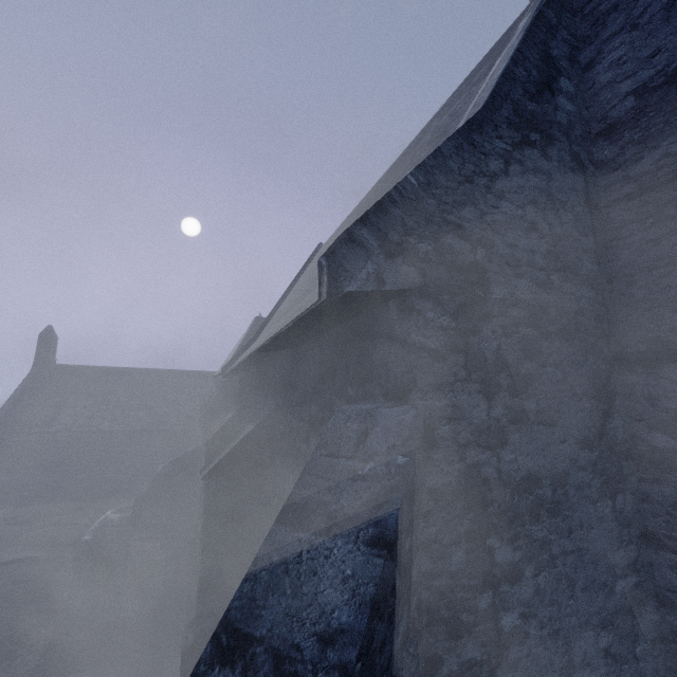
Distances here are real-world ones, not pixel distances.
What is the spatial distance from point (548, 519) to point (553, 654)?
34.7 inches

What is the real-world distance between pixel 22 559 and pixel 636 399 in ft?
62.5

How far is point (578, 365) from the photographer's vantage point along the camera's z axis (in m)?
3.00

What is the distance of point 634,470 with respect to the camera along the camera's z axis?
305 centimetres

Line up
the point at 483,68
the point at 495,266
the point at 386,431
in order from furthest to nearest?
the point at 483,68
the point at 495,266
the point at 386,431

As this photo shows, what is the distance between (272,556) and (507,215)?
3.08m

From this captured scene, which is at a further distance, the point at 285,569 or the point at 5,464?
the point at 5,464

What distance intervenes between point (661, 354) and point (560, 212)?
1562mm

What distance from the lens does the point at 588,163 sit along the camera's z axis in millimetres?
3580

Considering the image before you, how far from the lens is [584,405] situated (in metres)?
2.95

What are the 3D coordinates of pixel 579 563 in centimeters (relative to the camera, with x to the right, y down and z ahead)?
(187, 175, 263)

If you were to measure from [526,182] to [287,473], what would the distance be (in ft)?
15.5

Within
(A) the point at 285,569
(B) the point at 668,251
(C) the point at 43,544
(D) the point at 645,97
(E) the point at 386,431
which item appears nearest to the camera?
(A) the point at 285,569

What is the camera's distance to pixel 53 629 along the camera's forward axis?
29.2 feet

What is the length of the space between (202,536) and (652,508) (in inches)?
227

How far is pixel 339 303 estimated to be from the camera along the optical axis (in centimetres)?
253

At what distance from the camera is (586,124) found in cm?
369

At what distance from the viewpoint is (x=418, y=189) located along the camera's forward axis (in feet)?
8.46

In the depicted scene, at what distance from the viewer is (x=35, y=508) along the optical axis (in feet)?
60.0

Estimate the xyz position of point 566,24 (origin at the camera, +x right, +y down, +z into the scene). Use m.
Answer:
(2.59, -3.56, 3.84)

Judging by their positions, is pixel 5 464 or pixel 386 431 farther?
pixel 5 464

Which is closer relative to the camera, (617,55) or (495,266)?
(495,266)

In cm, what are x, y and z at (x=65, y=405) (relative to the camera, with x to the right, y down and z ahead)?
(-2571, 632, 3183)
